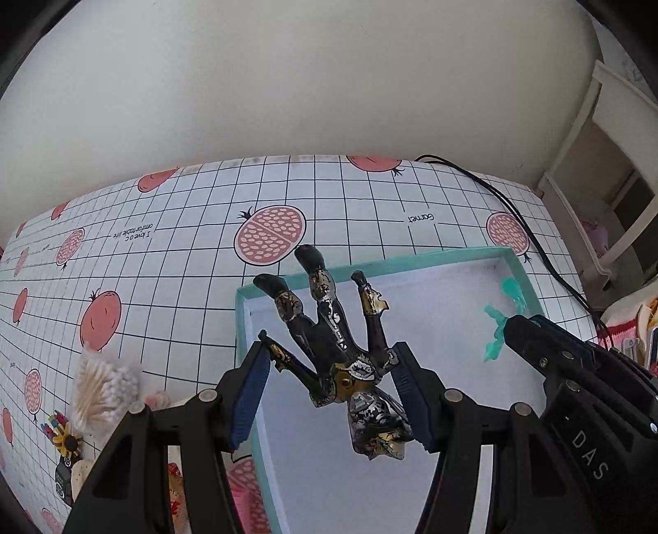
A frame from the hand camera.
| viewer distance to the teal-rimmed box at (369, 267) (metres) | 0.174 |
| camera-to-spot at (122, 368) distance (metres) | 0.137 |
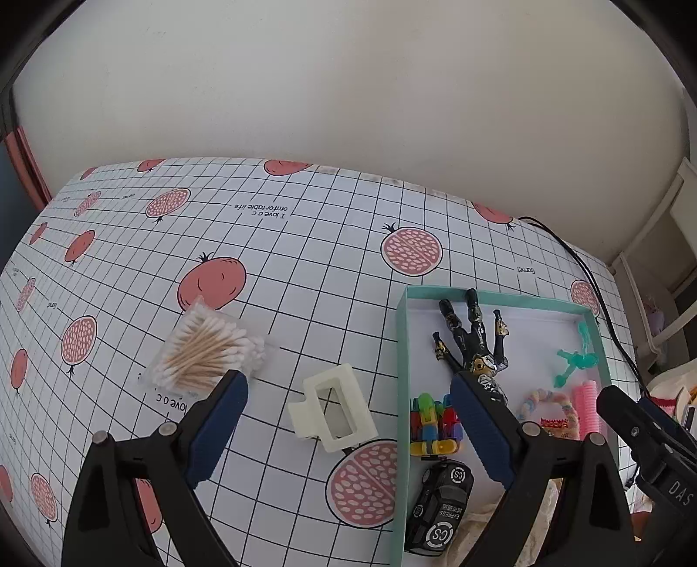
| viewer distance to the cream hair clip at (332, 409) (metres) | 0.180 |
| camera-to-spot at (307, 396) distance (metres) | 0.163 |
